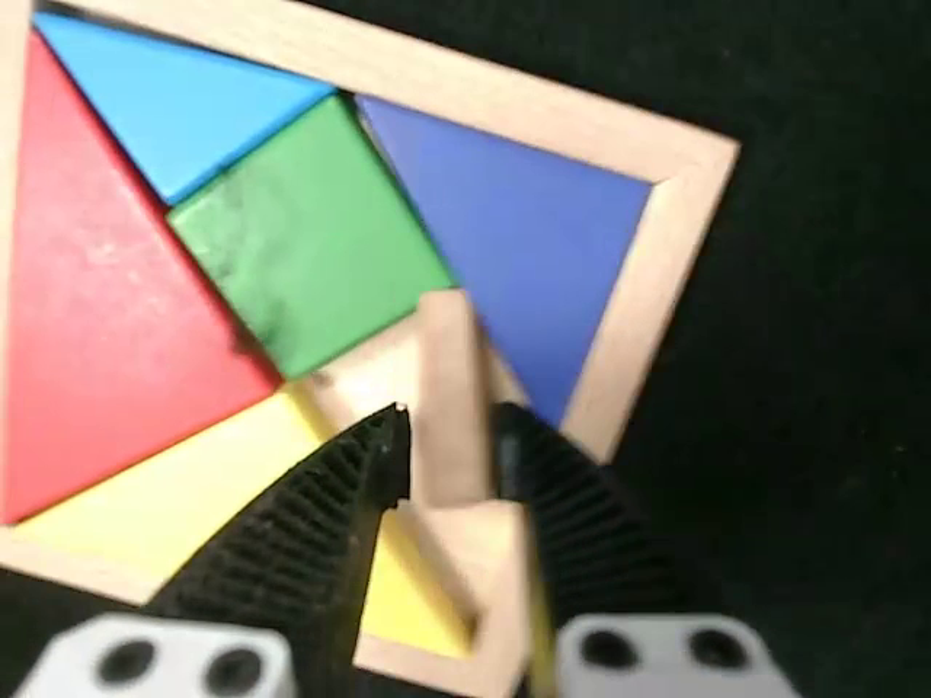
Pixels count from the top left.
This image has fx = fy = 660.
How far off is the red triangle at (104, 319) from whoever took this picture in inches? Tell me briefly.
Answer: About 4.9 inches from the camera.
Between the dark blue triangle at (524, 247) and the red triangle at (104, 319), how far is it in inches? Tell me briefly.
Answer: Roughly 3.1 inches in a straight line.
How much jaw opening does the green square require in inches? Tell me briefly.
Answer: About 1.5 inches, judging by the image.
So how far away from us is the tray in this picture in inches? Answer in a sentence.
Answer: The camera is 4.5 inches from the tray.
